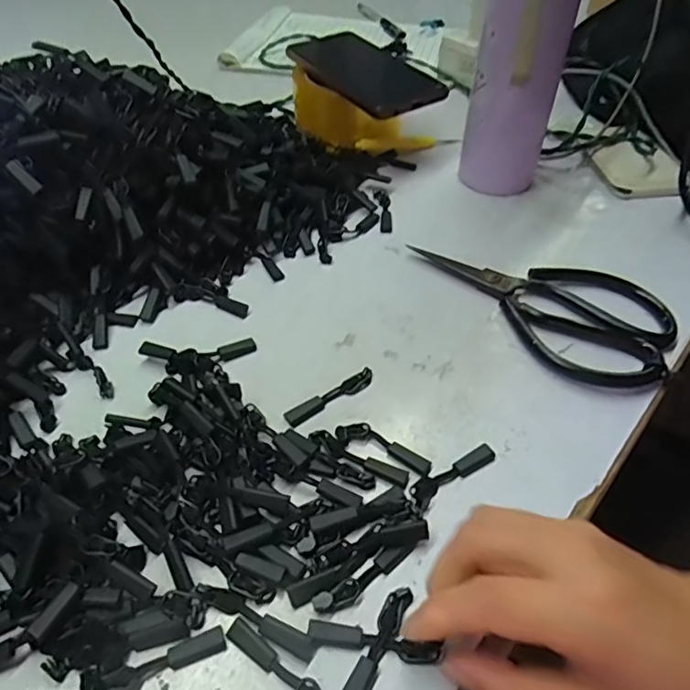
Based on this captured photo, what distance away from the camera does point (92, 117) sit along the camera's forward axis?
14.56 inches

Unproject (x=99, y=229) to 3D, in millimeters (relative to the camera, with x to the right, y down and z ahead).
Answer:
(-163, -77, 366)

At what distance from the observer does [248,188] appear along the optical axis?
1.297 feet

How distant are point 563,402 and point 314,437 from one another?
5.84 inches

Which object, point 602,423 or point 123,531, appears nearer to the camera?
point 123,531

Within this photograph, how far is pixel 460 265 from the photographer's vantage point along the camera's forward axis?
15.57 inches

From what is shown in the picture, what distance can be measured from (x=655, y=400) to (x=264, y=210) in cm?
28.4

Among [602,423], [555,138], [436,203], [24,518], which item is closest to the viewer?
[24,518]

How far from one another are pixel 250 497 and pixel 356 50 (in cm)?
44.1

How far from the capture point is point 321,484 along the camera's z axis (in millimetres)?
281

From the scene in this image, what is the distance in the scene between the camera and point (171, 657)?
0.759ft

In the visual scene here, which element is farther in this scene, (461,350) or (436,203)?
(436,203)

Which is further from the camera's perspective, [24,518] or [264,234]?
[264,234]

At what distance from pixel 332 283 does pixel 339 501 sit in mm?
174

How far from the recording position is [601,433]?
0.311 meters

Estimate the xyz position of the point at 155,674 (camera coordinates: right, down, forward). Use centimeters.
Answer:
(-7.9, 13.7, 22.9)

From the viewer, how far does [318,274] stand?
40.5cm

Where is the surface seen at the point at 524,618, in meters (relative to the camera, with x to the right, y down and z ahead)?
(0.061, 0.093, 0.187)

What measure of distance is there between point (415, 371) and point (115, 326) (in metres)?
0.199

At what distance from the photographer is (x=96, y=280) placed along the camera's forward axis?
37.1 centimetres

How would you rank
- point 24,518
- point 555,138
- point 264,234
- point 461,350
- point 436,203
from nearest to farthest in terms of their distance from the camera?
point 24,518, point 461,350, point 264,234, point 436,203, point 555,138

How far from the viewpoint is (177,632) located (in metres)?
0.240

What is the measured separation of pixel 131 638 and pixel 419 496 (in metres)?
0.145
